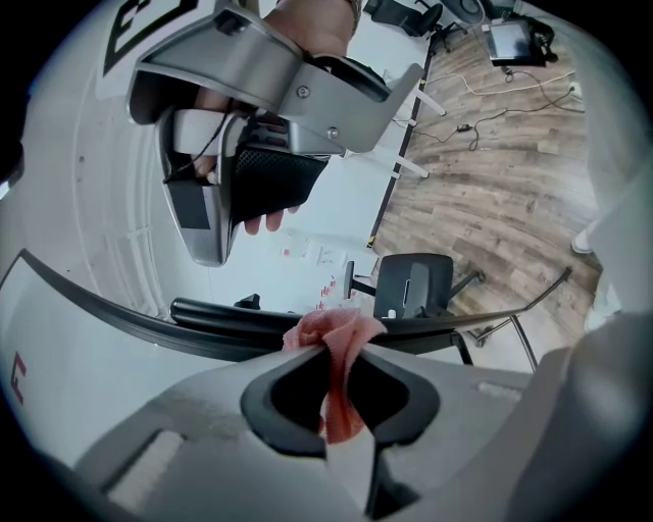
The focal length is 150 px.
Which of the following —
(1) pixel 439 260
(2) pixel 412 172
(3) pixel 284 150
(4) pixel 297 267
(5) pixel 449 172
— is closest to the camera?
(3) pixel 284 150

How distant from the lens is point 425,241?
1184mm

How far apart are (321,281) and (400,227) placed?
121.9 cm

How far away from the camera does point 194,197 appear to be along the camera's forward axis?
0.244 feet

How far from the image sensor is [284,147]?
9.1cm

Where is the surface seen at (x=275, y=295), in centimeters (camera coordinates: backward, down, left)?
(-212.8, 43.1, 77.3)

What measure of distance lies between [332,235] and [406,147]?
1468 millimetres

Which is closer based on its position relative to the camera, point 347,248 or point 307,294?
point 347,248

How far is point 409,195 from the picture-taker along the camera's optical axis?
1449 millimetres

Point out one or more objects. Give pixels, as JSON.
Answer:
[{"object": "cloth", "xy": [329, 328]}]

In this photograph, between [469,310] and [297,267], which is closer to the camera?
[469,310]

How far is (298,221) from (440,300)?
1631 millimetres

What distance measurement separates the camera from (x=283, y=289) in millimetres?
2098

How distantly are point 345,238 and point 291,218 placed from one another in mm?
723

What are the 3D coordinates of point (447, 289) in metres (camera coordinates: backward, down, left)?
(-0.541, 0.098, -0.484)

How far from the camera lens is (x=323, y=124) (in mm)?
72

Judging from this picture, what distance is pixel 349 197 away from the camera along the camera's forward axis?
1.747 m

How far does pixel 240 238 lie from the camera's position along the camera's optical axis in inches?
67.37
